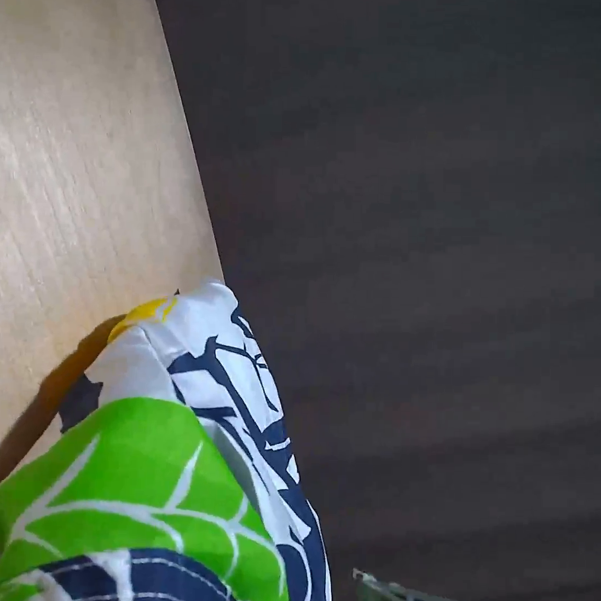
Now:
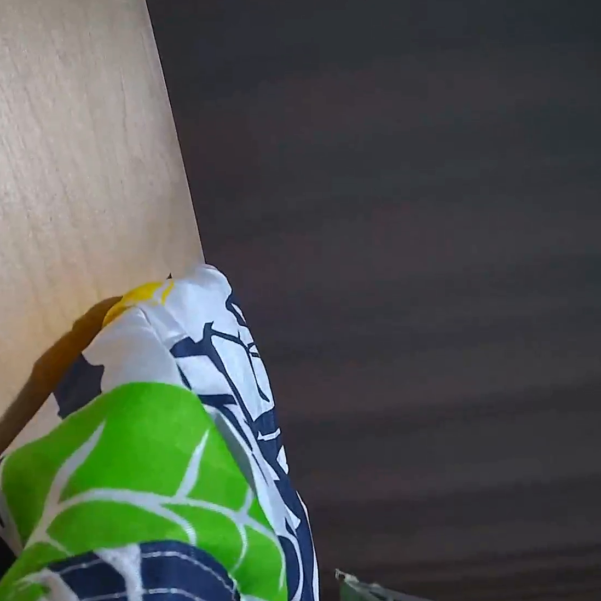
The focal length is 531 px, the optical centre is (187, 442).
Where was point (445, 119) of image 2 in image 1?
[455, 168]
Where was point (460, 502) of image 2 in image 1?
[485, 537]
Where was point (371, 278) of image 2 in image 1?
[389, 320]
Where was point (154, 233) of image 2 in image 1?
[186, 281]
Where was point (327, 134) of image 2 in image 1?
[343, 187]
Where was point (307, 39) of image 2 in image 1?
[323, 98]
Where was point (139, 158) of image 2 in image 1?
[173, 218]
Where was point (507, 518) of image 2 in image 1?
[532, 552]
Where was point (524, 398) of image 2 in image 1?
[544, 432]
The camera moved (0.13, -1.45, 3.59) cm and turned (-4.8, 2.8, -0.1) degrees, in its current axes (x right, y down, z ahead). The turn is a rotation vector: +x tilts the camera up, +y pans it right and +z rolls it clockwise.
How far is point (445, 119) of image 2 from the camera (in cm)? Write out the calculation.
Match in image 1: (455, 168)
Lens distortion: too large to triangulate
Estimated depth ~ 70.0 cm
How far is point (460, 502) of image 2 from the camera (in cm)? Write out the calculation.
Match in image 1: (485, 537)
Lens distortion: too large to triangulate
Estimated depth ~ 100.4 cm
